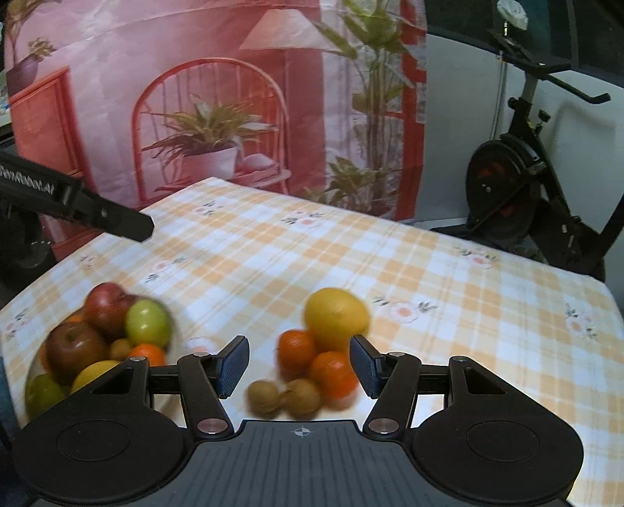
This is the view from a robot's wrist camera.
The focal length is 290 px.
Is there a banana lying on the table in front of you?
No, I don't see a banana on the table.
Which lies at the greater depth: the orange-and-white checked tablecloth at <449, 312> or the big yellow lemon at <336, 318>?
the orange-and-white checked tablecloth
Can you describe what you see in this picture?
My black gripper is in front of a table with a checked floral cloth, a bowl of fruit and some loose fruit, with a printed backdrop and an exercise bike behind it.
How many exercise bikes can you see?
Just one.
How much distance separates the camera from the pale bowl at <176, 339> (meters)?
0.251 meters
